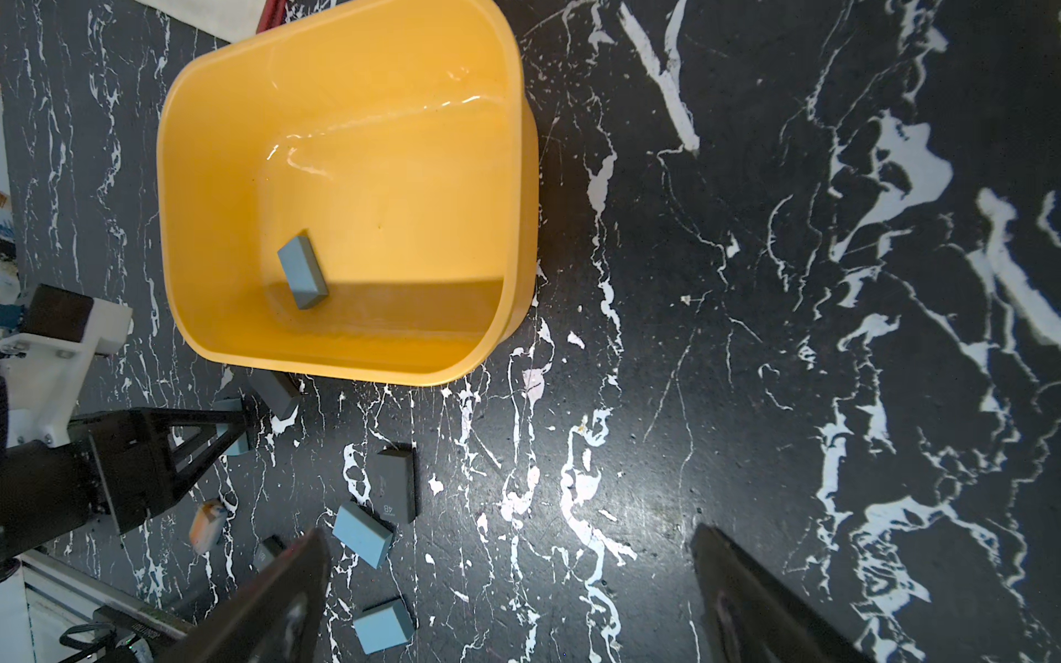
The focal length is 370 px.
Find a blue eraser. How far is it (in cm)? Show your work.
Pixel: (362, 535)
Opposite edges: (337, 513), (386, 553)
Apparent size = √((386 − 337)² + (553 − 513)²) = 63 px
True size ≈ 4.6 cm
Distance = focal length × true size / apparent size = 370 × 4.6 / 63 = 27.0 cm
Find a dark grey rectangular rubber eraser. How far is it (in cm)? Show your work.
Pixel: (392, 463)
Opposite edges: (391, 449), (393, 522)
Apparent size = √((393 − 391)² + (522 − 449)²) = 73 px
True size ≈ 4.7 cm
Distance = focal length × true size / apparent size = 370 × 4.7 / 73 = 23.8 cm
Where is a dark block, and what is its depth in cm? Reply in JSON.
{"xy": [274, 385], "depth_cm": 28.9}
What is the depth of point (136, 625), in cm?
39.8
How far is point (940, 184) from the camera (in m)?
0.149
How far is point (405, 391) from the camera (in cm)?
25.5
